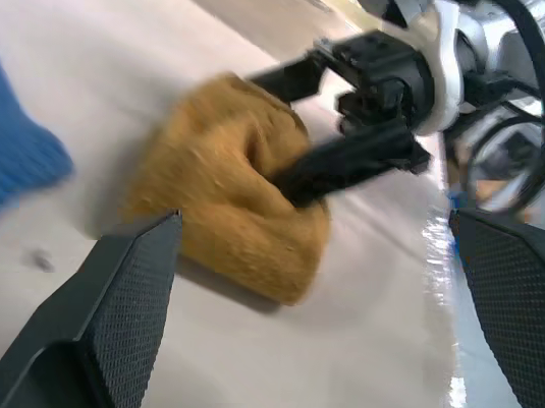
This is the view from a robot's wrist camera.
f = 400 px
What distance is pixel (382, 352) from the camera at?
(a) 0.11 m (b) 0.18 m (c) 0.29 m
b
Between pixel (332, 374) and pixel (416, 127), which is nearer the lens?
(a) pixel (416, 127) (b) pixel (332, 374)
b
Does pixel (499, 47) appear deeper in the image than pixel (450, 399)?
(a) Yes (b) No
a
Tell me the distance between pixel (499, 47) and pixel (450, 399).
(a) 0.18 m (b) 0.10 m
a
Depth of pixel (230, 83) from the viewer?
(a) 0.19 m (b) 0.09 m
a
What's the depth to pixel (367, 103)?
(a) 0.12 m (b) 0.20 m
b
